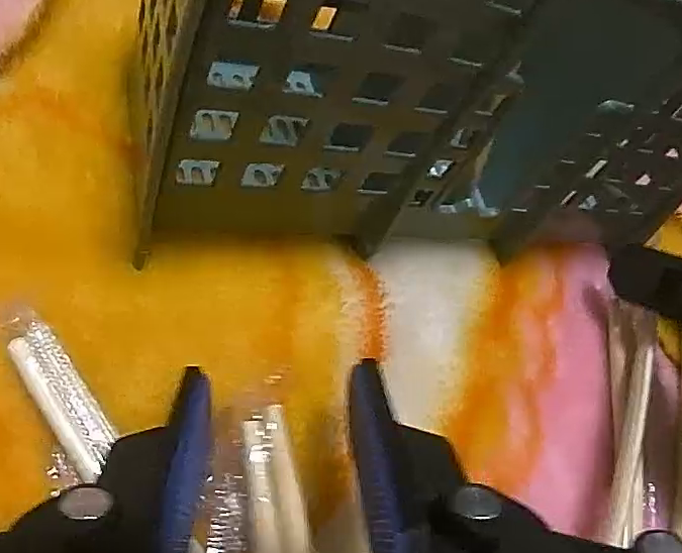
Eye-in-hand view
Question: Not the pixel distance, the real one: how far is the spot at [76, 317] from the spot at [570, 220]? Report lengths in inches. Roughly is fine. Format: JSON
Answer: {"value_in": 6}

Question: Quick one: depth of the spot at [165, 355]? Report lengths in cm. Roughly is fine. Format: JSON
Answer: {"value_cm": 13}

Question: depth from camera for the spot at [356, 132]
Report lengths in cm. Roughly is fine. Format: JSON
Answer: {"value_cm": 13}

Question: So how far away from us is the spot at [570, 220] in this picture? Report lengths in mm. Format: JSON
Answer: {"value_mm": 187}

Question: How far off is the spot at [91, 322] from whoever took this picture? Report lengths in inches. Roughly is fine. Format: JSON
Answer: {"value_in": 5}

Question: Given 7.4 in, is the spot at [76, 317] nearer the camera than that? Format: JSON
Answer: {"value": true}

